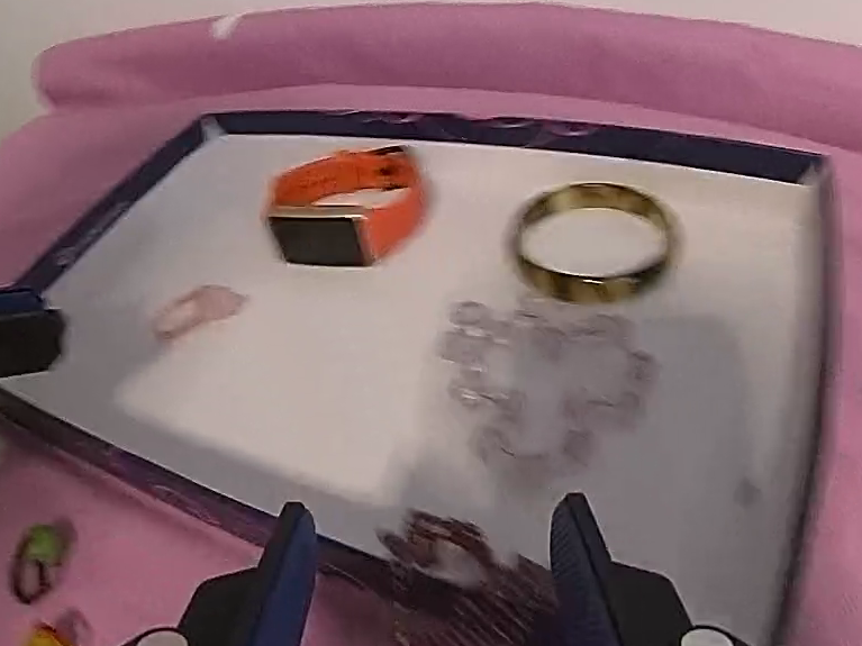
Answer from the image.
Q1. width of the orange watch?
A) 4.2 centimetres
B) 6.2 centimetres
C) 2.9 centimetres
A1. B

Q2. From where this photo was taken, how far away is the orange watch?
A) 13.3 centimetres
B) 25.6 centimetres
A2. B

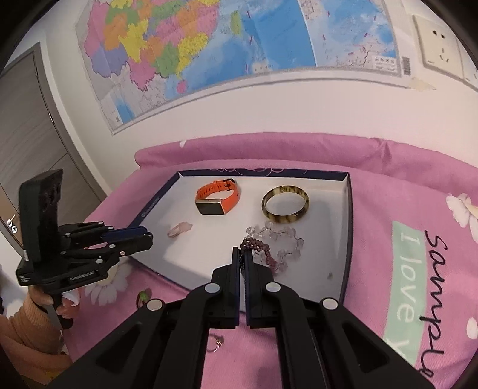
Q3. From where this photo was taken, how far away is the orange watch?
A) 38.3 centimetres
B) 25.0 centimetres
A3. B

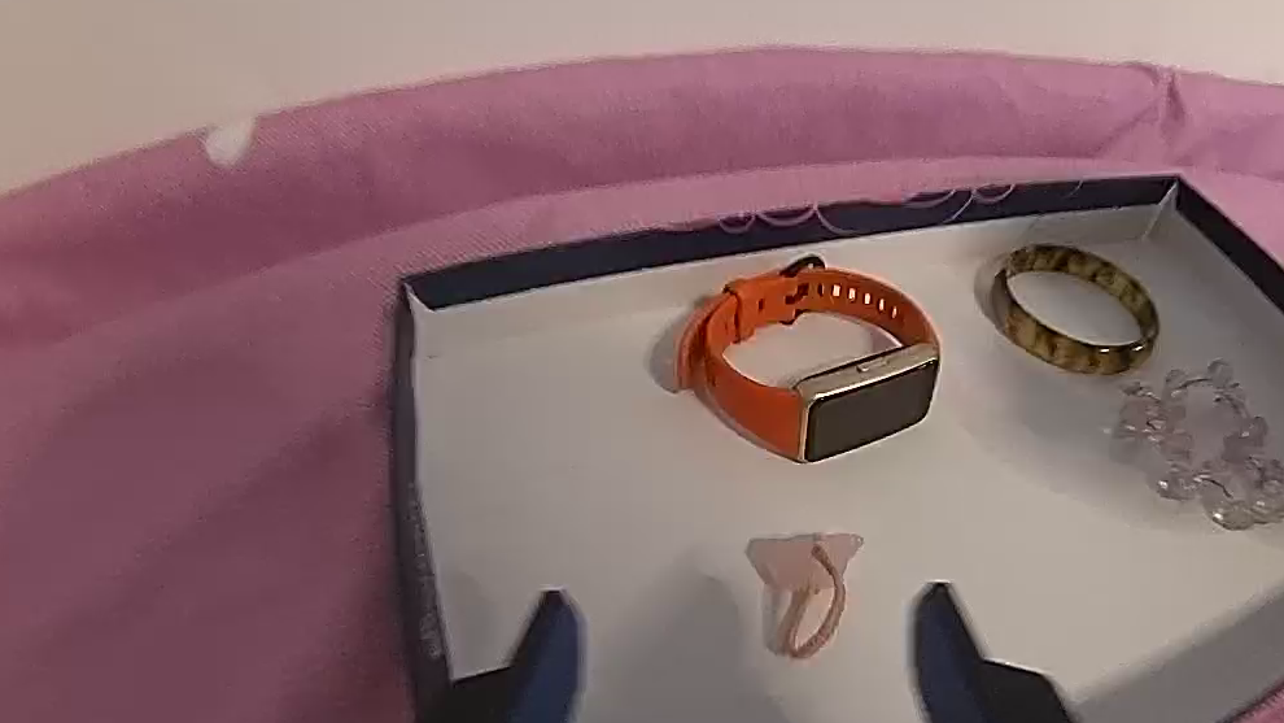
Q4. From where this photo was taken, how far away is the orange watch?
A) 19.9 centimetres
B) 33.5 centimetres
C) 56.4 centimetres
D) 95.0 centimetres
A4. A

